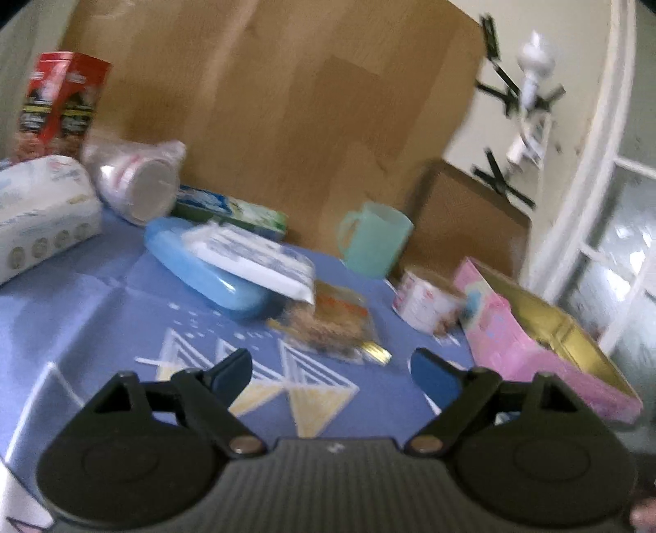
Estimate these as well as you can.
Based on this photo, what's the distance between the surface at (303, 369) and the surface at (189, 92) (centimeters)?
approx. 43.7 cm
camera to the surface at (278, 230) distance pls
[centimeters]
approx. 42.6 cm
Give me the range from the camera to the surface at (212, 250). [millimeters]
approx. 201 mm
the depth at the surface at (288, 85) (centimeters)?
approx. 39.9 cm
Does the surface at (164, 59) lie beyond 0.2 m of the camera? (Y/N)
Y
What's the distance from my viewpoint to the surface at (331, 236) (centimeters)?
approx. 52.2 cm
